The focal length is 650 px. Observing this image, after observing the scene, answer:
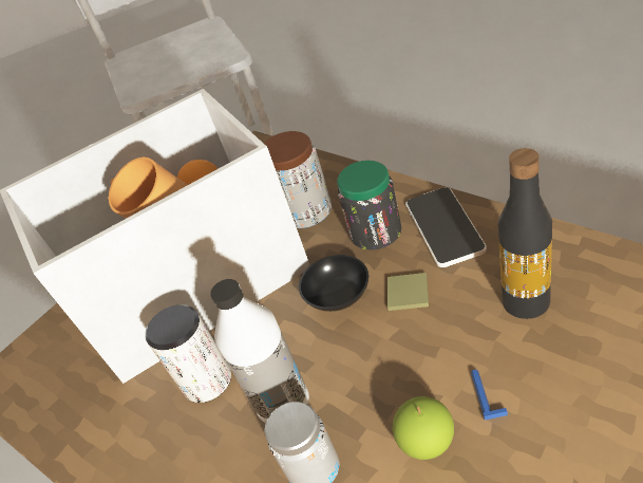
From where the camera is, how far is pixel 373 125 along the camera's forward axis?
2515 mm

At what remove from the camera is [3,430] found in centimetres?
87.5

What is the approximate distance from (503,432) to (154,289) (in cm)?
45.4

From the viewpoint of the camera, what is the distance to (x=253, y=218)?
2.803ft

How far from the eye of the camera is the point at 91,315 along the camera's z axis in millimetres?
803

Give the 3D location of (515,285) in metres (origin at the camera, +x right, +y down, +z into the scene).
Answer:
(0.232, 0.053, 0.767)

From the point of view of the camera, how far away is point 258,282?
3.007ft

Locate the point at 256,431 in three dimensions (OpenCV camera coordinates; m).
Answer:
(-0.078, 0.228, 0.781)

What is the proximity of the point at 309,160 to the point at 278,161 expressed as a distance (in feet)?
0.15

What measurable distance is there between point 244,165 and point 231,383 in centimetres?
27.7

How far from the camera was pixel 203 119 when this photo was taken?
964 millimetres

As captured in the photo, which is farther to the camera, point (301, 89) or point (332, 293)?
point (301, 89)

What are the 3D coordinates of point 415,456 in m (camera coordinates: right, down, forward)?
(0.099, 0.226, 0.678)

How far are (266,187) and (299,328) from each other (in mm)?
193

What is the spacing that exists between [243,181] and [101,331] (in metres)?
0.26

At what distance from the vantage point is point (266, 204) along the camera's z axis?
2.800ft

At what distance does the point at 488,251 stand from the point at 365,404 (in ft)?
0.93

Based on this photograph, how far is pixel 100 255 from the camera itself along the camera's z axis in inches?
30.22

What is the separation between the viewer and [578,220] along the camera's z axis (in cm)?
192.2
